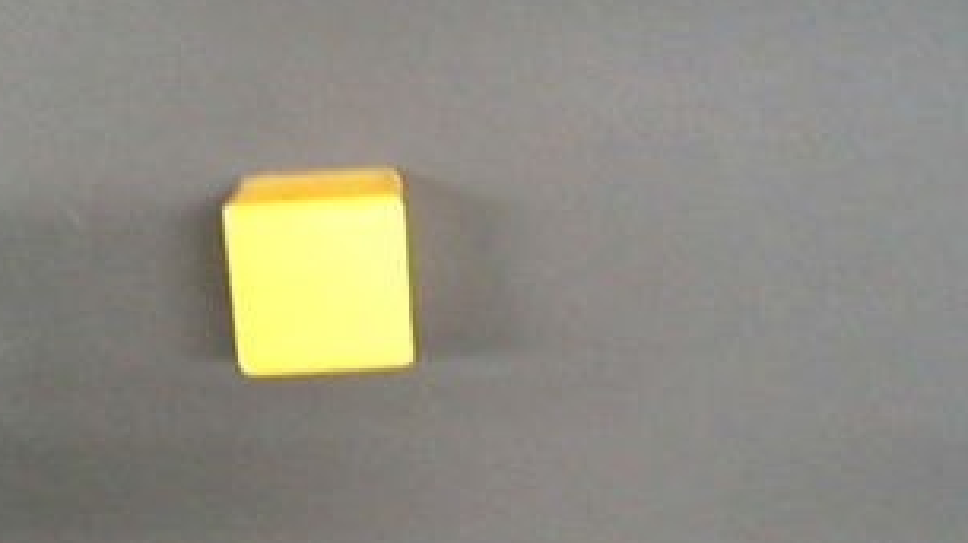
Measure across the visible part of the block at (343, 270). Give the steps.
True size ≈ 5.0 cm
Opposite edges: (230, 278), (407, 267)
Size in the image = √((407 − 230)² + (278 − 267)²) = 177 px
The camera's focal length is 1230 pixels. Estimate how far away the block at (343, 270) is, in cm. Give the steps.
Depth = focal length × true size / size in the image = 1230 × 5.0 / 177 = 34.7 cm
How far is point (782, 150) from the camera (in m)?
0.39
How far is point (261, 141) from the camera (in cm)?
38.9
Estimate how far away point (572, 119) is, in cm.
38.8
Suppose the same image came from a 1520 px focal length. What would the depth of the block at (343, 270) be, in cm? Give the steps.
Depth = focal length × true size / size in the image = 1520 × 5.0 / 177 = 42.9 cm
